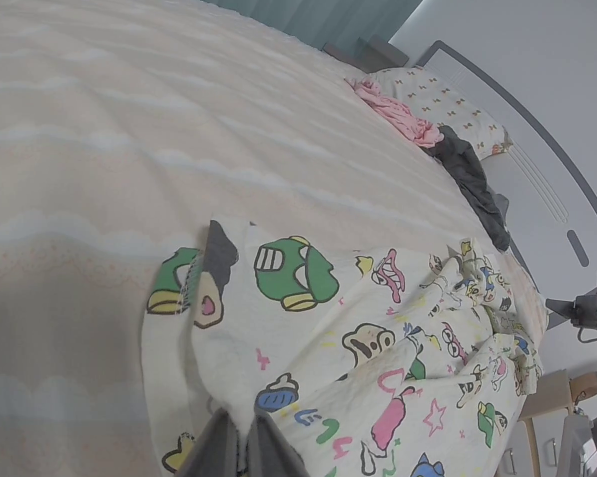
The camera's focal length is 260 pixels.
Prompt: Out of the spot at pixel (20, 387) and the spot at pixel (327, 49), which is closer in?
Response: spot at pixel (20, 387)

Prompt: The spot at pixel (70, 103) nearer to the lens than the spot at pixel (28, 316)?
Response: no

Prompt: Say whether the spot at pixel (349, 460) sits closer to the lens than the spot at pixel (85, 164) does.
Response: yes

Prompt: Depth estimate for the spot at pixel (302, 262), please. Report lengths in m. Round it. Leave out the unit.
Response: 0.14

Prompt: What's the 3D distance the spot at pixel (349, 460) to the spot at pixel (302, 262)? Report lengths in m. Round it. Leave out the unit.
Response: 0.10

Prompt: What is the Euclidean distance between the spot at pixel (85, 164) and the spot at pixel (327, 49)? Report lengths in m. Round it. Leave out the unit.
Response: 1.82

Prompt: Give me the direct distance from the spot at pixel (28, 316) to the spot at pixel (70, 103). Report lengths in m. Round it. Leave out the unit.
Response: 0.17

